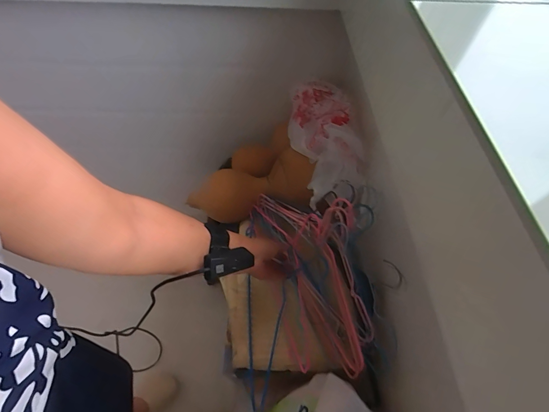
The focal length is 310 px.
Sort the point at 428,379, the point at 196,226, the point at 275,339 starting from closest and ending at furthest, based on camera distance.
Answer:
the point at 196,226, the point at 428,379, the point at 275,339

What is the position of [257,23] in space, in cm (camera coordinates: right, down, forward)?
(-3.6, -38.5, 65.8)

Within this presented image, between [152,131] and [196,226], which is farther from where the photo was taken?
[152,131]

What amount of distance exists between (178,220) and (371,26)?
0.469 metres

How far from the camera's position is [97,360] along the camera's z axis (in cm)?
62.2

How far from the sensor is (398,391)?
544 millimetres

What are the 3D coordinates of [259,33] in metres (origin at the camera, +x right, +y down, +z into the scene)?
(-0.032, -0.374, 0.675)

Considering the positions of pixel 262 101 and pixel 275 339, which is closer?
pixel 275 339

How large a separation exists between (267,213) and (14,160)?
56.8 cm

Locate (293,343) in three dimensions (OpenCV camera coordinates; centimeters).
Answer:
(3.7, 26.7, 60.6)

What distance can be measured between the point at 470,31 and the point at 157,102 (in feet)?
2.401

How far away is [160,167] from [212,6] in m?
0.490

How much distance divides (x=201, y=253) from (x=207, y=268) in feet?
0.075

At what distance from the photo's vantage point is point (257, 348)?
62.2 centimetres

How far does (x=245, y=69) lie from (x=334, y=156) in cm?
32.0

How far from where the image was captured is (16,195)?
0.223 metres

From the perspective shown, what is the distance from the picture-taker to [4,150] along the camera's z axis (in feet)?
0.694

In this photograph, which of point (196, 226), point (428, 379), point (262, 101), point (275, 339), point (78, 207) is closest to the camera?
point (78, 207)

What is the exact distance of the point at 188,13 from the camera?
0.683 metres

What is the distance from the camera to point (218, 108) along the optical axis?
0.891 metres

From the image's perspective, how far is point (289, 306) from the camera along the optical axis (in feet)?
2.054

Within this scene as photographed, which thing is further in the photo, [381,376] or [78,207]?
[381,376]

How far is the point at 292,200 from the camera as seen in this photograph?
0.736 m
